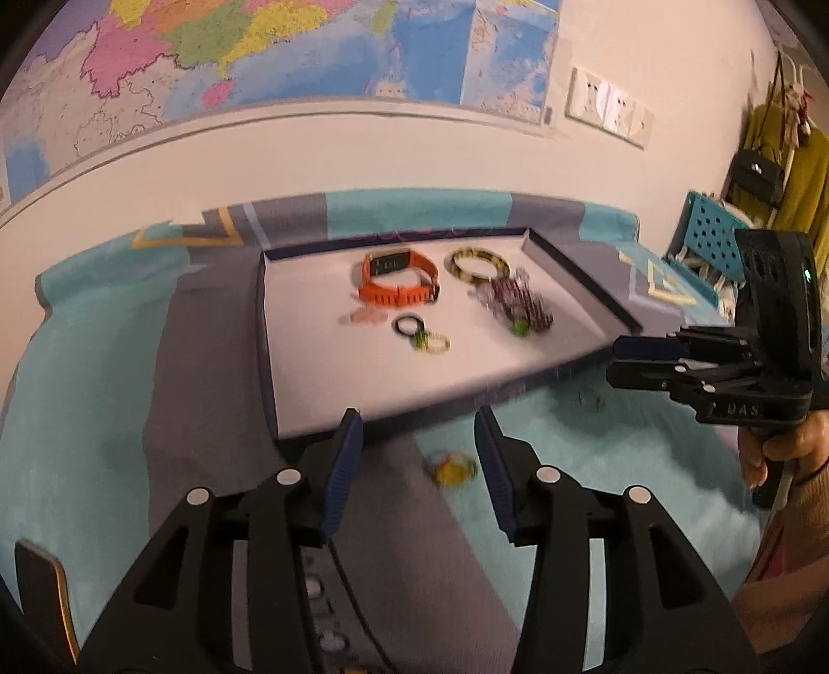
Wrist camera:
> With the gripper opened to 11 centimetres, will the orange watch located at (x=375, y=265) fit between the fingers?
yes
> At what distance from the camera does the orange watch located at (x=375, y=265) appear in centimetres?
27 centimetres
